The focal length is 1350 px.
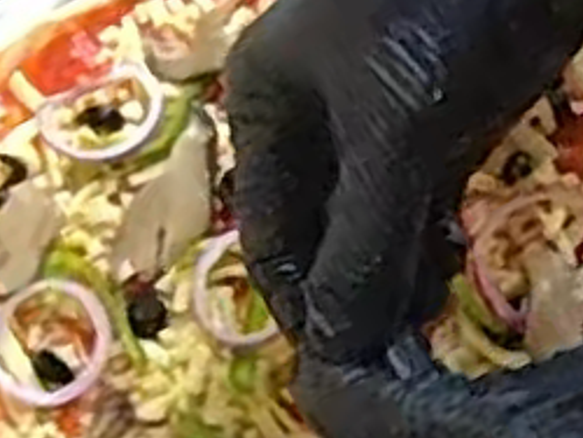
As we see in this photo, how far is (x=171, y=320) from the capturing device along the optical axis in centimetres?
44.8

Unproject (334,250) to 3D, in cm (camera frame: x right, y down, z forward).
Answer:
(1.1, 0.8, 32.8)

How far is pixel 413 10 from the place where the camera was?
314 mm

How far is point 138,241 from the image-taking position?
0.46 metres

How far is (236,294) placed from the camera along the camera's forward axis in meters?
0.45

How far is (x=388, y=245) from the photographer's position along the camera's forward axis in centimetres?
33.2

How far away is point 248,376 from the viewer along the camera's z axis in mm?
437

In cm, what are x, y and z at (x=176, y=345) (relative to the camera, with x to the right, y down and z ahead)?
(-3.8, 4.2, 44.1)

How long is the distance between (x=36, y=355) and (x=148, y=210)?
61mm

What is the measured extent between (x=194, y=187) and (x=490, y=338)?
0.11 metres

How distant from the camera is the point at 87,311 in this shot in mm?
446

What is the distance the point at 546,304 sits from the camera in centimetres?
43.8

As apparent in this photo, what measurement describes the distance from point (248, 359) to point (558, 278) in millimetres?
106

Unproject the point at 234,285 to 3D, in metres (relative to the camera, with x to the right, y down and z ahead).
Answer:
(-0.019, 0.022, 0.448)

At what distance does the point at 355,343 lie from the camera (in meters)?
0.33

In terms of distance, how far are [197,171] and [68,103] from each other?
5.4 centimetres

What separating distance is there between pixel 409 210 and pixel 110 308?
149 millimetres

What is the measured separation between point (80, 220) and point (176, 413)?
0.246 ft
